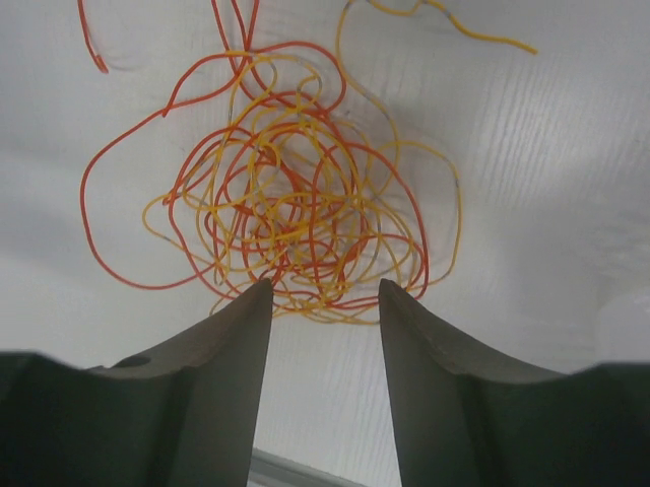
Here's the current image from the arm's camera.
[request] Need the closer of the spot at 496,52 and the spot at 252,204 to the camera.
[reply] The spot at 496,52
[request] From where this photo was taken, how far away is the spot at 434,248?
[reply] 8.5 inches
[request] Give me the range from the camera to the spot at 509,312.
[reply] 8.7 inches
